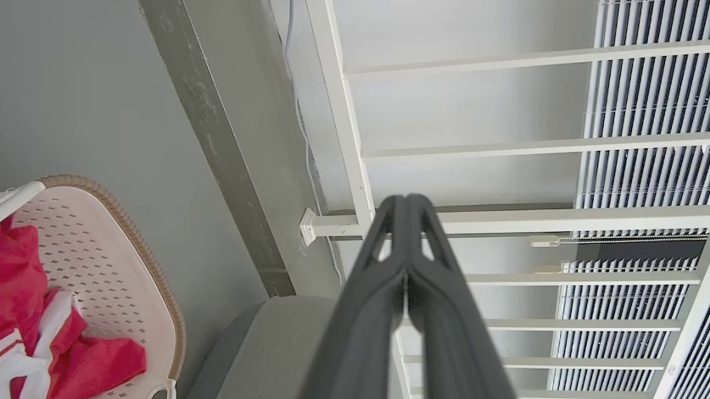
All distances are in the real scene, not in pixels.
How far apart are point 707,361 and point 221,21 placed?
62.51 inches

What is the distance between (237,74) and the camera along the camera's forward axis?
78.4 cm

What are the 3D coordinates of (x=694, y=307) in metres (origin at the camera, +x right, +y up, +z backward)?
(0.847, -0.272, -0.954)

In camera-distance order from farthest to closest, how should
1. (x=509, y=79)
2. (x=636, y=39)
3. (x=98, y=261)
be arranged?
(x=509, y=79), (x=636, y=39), (x=98, y=261)

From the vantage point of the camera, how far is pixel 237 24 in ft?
2.60

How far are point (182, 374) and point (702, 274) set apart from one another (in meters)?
1.14

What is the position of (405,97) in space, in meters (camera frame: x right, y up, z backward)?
(0.130, 0.261, -1.037)

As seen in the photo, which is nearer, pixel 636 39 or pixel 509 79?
pixel 636 39

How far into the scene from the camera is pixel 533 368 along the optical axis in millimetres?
1236

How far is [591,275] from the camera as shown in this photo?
1.02 meters

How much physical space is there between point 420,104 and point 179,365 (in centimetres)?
78.7

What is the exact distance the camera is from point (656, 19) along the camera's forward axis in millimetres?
668

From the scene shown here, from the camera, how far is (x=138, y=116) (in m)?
0.65

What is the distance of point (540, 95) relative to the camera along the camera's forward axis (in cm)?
96.4

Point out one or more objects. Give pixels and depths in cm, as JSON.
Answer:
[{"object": "basket", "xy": [103, 266], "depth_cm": 48.0}]

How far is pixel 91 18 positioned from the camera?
1.851ft

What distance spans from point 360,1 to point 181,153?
0.53 metres

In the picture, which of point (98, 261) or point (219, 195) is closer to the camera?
point (98, 261)
